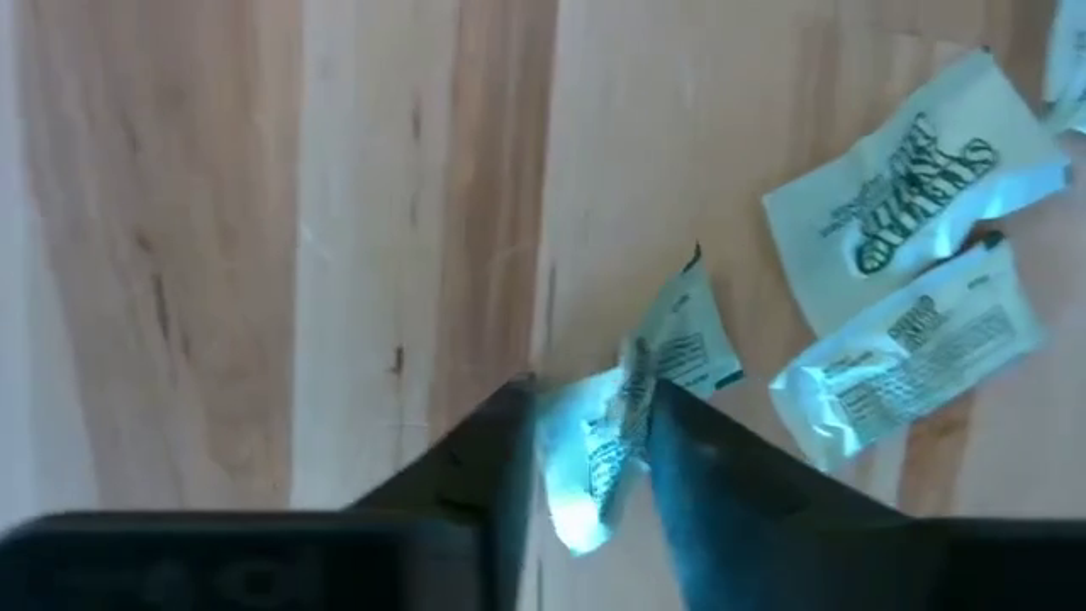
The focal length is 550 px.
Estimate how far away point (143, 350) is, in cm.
9.8
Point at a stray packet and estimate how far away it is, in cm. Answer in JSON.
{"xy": [947, 330], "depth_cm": 11.7}
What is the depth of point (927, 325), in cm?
11.6
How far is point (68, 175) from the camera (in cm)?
9.2
